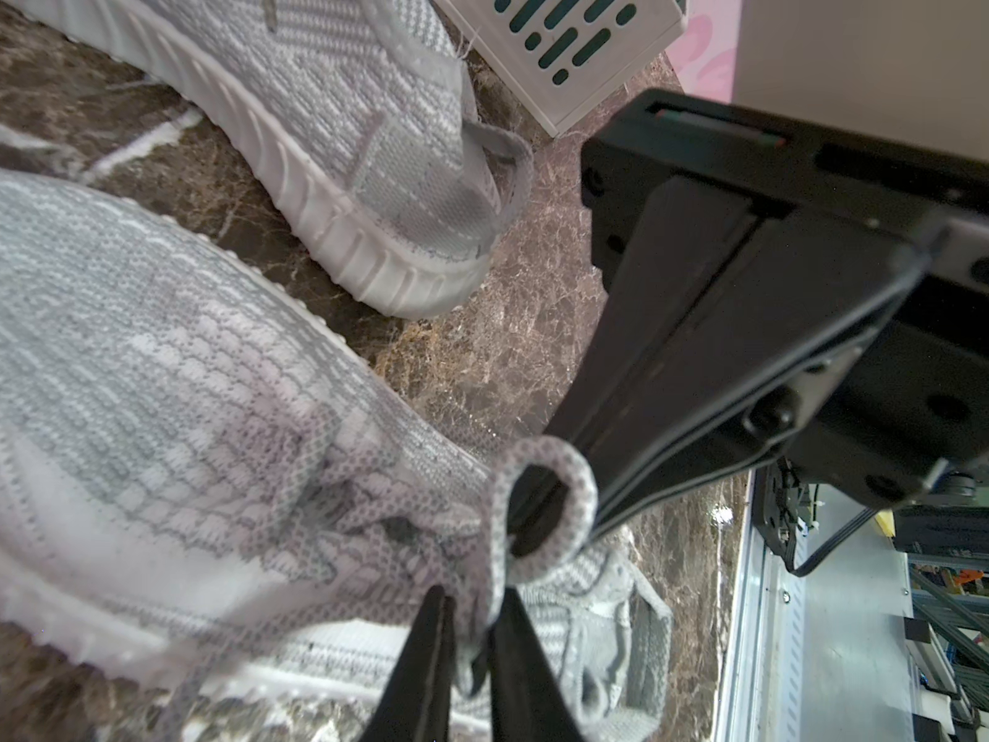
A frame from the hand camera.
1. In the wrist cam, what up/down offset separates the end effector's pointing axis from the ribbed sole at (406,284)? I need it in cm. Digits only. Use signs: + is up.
4.6
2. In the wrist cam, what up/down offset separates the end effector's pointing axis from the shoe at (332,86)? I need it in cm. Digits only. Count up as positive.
10.1
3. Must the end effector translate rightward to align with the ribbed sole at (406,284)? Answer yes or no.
no
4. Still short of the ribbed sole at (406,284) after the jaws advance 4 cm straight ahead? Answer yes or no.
yes
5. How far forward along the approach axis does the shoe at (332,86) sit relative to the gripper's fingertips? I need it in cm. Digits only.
6.6
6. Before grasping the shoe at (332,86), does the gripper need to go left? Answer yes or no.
yes
